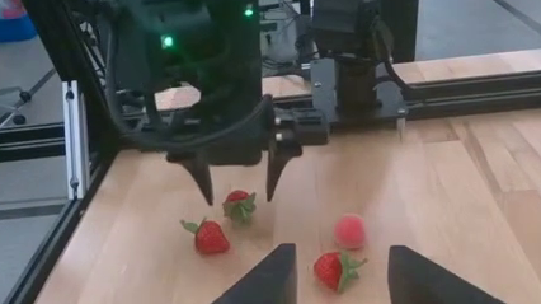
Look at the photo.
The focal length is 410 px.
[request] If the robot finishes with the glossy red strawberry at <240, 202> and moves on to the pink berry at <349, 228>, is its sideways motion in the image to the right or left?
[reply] right
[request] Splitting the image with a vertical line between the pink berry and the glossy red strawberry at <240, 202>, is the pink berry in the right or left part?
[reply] right
